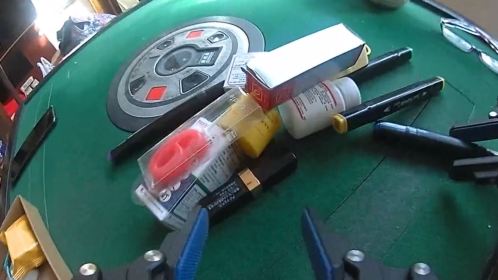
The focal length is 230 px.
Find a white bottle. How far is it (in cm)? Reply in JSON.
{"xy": [308, 113], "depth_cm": 15.7}
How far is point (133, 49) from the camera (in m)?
0.34
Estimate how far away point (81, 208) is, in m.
0.19
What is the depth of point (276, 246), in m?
0.14
